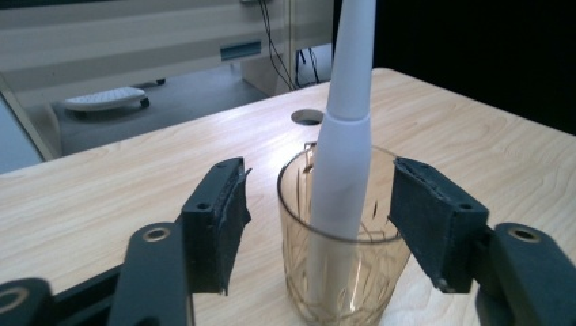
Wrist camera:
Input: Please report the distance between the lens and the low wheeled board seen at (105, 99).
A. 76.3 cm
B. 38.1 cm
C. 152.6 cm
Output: C.
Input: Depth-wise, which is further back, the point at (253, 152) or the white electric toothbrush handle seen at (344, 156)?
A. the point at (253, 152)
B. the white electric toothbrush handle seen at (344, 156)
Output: A.
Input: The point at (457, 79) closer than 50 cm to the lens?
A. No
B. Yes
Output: A.
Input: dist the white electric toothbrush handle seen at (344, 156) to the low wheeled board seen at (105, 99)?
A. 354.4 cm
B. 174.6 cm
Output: B.
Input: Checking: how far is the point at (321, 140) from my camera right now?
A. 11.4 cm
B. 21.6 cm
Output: A.
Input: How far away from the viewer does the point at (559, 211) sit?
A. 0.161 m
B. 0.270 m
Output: B.
